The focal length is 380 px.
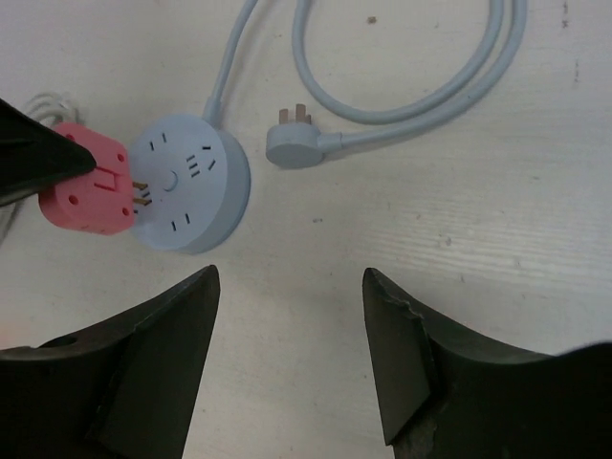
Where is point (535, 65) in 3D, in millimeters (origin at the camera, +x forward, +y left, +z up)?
(213, -131, 97)

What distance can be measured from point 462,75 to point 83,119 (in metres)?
0.335

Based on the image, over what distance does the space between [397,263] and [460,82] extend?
0.116 meters

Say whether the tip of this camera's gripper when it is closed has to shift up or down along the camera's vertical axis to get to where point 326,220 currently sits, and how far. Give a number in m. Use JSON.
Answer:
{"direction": "up", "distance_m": 0.026}

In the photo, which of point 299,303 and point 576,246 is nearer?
point 576,246

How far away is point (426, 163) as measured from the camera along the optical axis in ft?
0.754

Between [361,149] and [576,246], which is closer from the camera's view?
[576,246]

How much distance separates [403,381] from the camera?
0.089m

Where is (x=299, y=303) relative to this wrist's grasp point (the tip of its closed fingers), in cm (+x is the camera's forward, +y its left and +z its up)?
(10.1, -0.2, -2.9)

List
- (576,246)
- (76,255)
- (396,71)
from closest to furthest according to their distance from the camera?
(576,246), (396,71), (76,255)

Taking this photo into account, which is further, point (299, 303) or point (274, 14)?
point (274, 14)

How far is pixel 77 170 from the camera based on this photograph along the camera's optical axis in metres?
0.216

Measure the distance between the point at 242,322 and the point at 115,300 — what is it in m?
0.126

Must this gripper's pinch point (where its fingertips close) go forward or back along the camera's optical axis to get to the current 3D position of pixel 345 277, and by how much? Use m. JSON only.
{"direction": "forward", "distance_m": 0.092}

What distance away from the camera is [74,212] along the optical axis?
214mm

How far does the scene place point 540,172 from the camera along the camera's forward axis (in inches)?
8.09

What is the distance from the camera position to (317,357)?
242 millimetres

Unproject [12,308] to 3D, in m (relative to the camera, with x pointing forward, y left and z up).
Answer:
(0.365, 0.289, -0.072)

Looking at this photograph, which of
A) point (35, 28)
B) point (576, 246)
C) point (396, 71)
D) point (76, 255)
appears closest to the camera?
point (576, 246)

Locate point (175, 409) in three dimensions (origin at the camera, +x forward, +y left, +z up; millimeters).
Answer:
(100, 35, -47)

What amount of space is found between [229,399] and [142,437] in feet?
0.646

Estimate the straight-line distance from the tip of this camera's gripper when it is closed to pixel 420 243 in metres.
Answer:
0.108

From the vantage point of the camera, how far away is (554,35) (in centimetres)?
21.1

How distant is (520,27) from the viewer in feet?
0.702

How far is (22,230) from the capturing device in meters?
0.372

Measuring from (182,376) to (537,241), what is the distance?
0.192 metres

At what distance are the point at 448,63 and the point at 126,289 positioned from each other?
0.963ft
